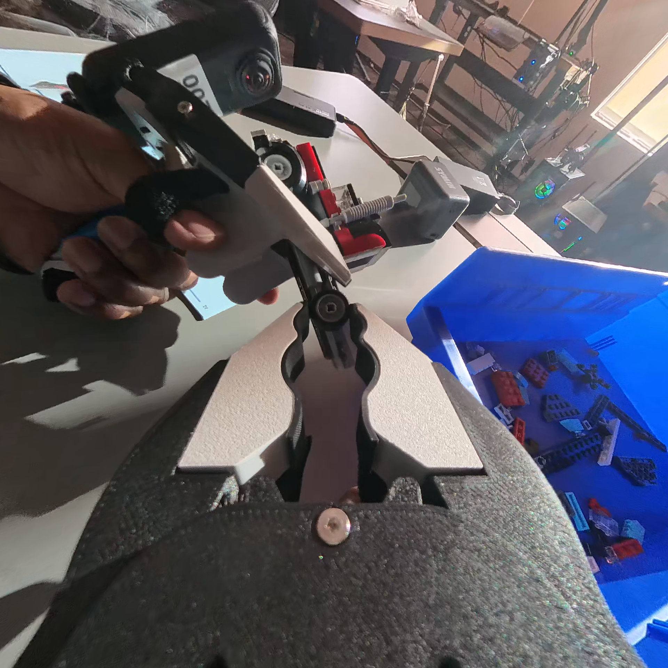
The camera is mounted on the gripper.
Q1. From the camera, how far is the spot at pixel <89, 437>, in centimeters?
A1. 14.8 centimeters

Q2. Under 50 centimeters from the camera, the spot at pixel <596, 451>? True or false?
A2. true

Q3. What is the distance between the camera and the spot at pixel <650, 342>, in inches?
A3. 11.7 inches

